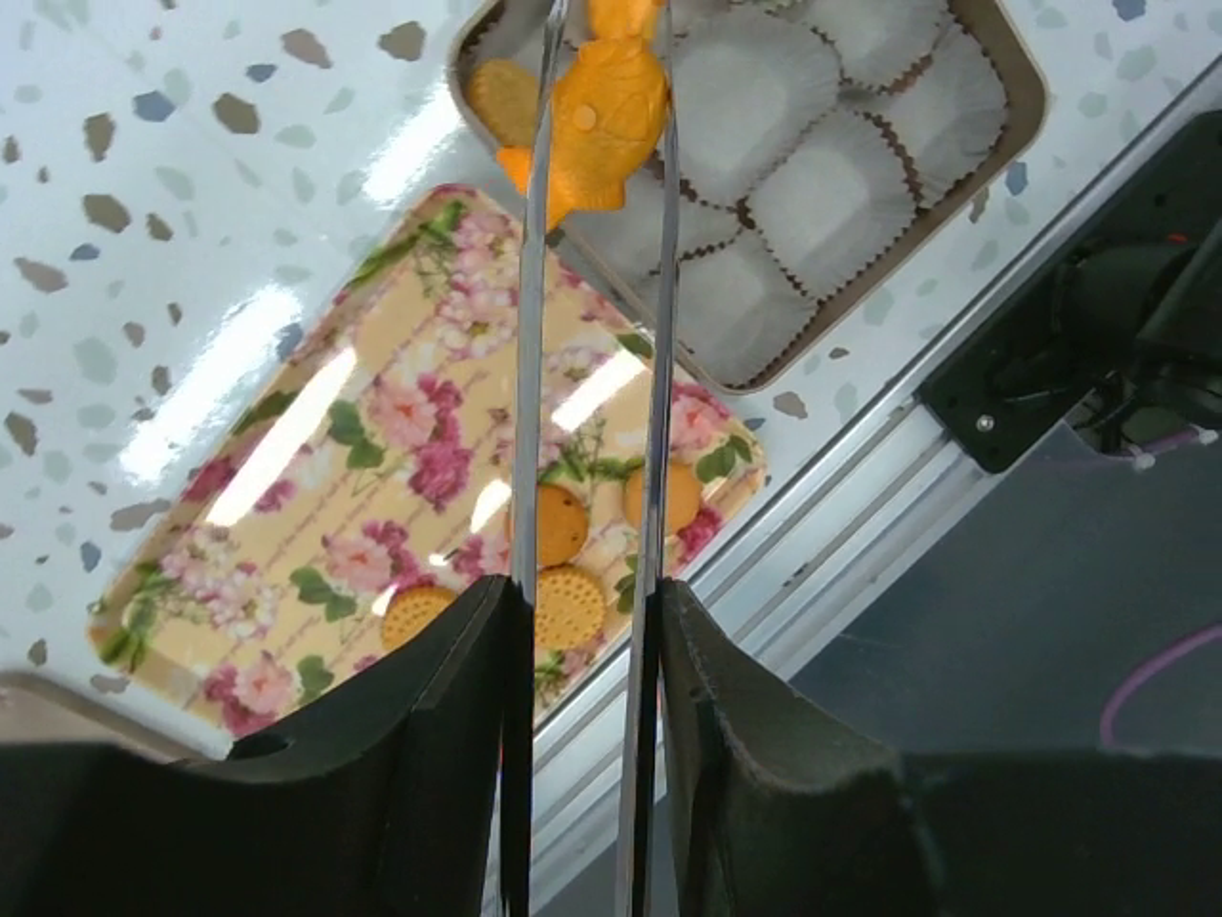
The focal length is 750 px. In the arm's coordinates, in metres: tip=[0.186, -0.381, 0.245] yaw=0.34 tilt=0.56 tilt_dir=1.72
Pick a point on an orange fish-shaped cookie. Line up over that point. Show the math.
Orange fish-shaped cookie: at (602, 115)
Where the gripper would land: (545, 383)
Offset right in the image ≈ 0.012 m
Offset up in the image ≈ 0.098 m
Image right, in the arm's axes = (cos(yaw), sin(yaw)) = (cos(0.34), sin(0.34)) = (0.943, 0.333)
Image up, in the arm's axes = (-sin(yaw), cos(yaw)) = (-0.333, 0.943)
Move = offset right · image right + offset up · image up = 0.012 · (0.943, 0.333) + 0.098 · (-0.333, 0.943) = (-0.021, 0.096) m
New position = tip + move = (0.186, -0.381) + (-0.021, 0.096) = (0.165, -0.285) m
Length of the move = √((-0.021)² + 0.096²) = 0.098 m
Lined up before the move (within 0.02 m)? 0.098 ≥ 0.02, so no
